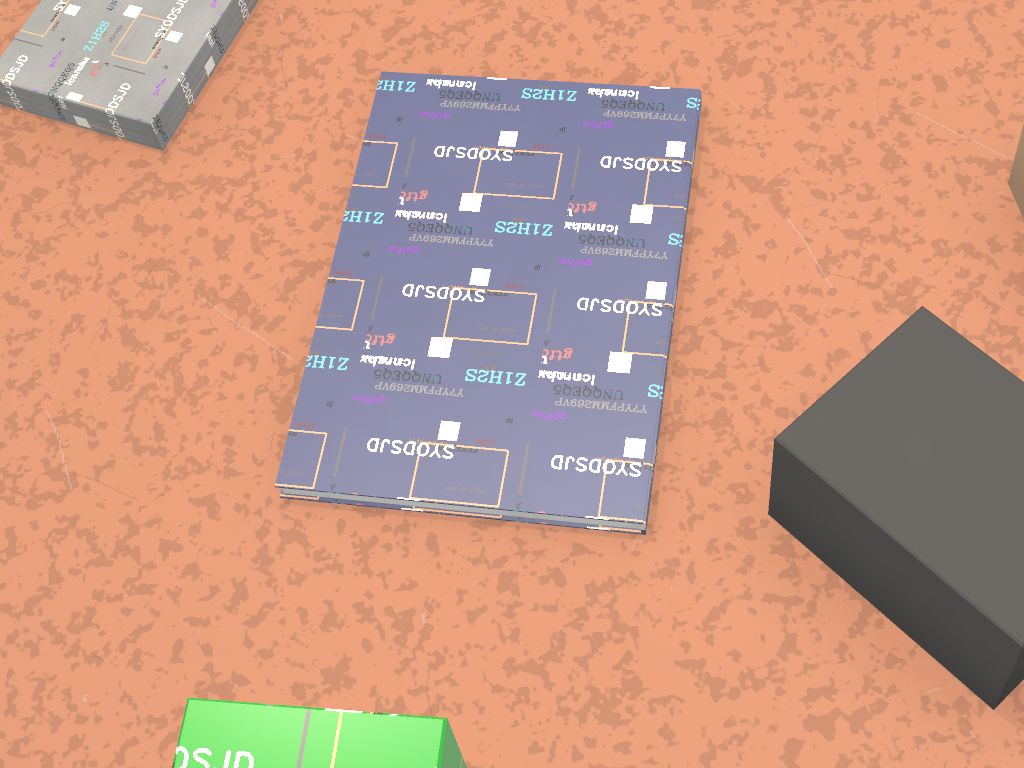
is the book thinner than 7cm across
no
Estimate how far from the lens the book is. Use centimeters.
around 72.2cm
How far back from the lens is the box at (920, 496)? Use centimeters.
around 59.4cm
